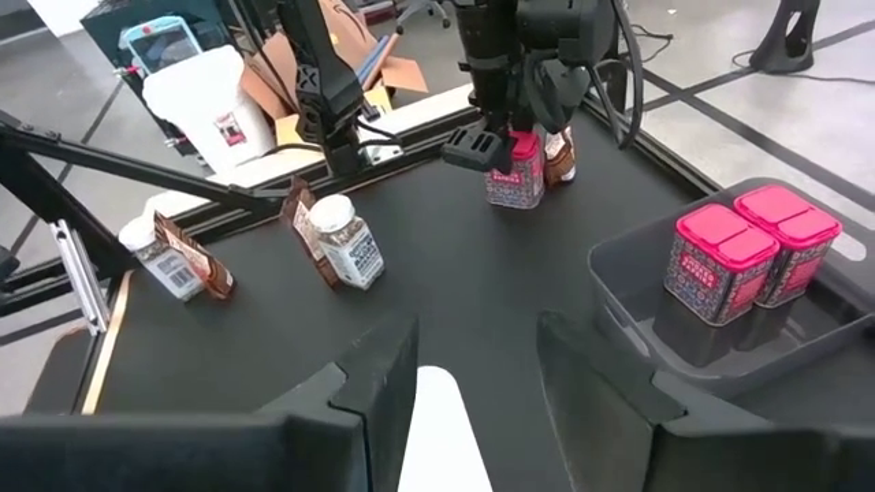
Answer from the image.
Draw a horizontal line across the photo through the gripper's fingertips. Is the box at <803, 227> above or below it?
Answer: The box at <803, 227> appears above the gripper's fingertips in the photo.
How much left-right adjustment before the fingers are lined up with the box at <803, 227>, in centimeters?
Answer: From here, 27.2 cm to the right.
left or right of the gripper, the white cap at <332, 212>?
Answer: Easy: left.
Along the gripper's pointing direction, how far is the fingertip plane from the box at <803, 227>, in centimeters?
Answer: Roughly 23.0 cm ahead of the tips.
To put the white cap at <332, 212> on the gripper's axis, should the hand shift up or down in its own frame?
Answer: Move the gripper down.
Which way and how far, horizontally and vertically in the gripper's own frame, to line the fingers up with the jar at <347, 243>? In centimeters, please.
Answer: It's 10.7 cm to the left and 10.2 cm down in the gripper's frame.
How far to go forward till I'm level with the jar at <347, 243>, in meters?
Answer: Around 0.336 m to go.
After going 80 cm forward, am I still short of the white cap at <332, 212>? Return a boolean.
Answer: False
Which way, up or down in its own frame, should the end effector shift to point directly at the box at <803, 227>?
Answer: In the tool frame, the vertical direction toward the box at <803, 227> is down.
